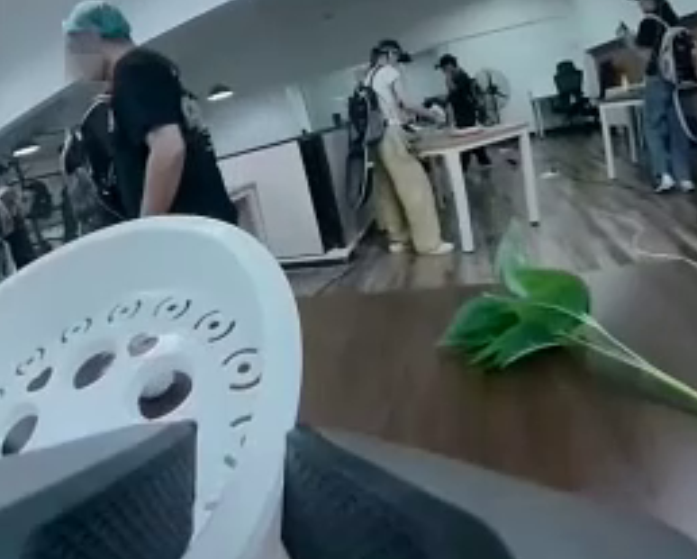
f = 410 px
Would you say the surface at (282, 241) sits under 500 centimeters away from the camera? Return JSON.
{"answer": true}

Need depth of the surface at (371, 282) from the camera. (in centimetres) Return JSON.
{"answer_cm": 259}

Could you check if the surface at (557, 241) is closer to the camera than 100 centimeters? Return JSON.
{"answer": false}

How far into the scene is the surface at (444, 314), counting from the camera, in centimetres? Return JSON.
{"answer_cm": 53}

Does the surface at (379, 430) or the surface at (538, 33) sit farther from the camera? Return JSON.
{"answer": "surface at (538, 33)"}

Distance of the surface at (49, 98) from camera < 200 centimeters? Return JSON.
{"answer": false}

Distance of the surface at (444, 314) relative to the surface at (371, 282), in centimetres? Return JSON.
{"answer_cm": 206}

